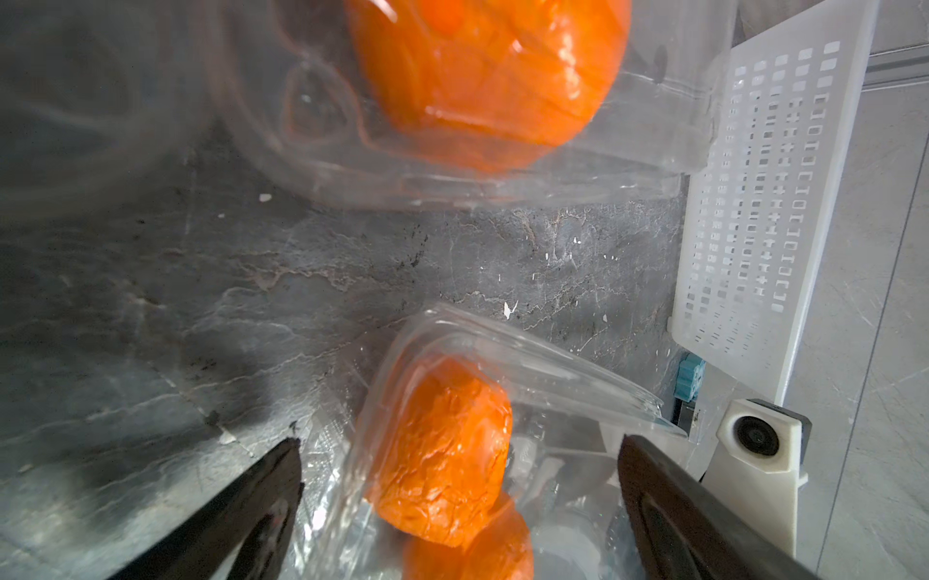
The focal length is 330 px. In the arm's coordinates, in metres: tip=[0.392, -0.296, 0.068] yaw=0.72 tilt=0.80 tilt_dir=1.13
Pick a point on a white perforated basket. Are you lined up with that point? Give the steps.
White perforated basket: pixel (762, 194)
Spot straight below the gripper: (378, 394)
Gap right in the image ≈ 0.326 m
Gap up in the image ≈ 0.080 m
Image right, in the arm's axes = (cos(yaw), sin(yaw)) = (cos(0.72), sin(0.72)) = (0.752, 0.659)
Image up, in the arm's axes = (-sin(yaw), cos(yaw)) = (-0.659, 0.752)
Move = gap right × image right + gap up × image up = 0.326 × (0.752, 0.659) + 0.080 × (-0.659, 0.752) = (0.192, 0.275) m
Target = tip + move = (0.392, -0.296) + (0.192, 0.275) = (0.584, -0.021) m
Distance to move = √(0.192² + 0.275²) = 0.335 m
Lined up (within 0.02 m)? 0.335 ≥ 0.02, so no
